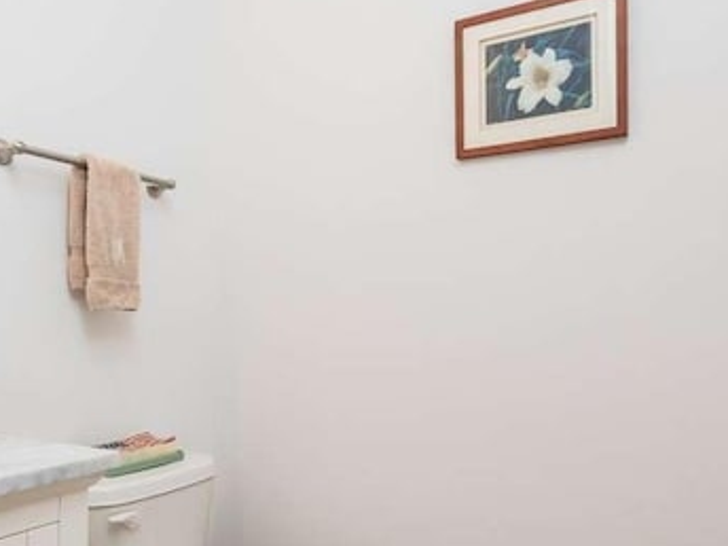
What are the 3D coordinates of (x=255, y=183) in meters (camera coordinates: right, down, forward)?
(-0.32, -0.26, 1.92)

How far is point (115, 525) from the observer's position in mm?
1280

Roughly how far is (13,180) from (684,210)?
1.42 m

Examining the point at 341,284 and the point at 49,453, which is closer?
the point at 49,453

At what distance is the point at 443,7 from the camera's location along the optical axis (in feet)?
5.51

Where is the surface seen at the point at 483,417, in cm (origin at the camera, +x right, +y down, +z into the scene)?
(28, 35, 156)

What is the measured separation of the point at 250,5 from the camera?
6.46 ft

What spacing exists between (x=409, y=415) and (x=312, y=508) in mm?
408

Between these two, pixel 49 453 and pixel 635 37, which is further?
pixel 635 37

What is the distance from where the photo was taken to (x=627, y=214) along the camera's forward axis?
4.75 ft

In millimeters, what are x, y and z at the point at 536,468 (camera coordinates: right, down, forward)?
(391, 450, 1490)

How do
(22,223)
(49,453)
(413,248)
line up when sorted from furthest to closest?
(413,248) → (22,223) → (49,453)

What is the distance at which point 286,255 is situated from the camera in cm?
186

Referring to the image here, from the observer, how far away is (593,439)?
1438 millimetres

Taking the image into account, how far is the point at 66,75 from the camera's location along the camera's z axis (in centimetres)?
154

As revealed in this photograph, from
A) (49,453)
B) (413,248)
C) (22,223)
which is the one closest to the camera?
(49,453)

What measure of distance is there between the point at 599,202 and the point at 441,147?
1.33 feet

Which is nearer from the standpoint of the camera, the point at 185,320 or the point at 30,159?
the point at 30,159

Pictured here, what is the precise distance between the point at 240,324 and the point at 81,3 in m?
0.92

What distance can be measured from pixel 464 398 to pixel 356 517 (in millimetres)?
449

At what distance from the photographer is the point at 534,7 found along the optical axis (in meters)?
1.55

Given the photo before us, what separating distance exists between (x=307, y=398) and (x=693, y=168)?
108 centimetres

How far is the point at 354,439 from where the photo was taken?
1.72m
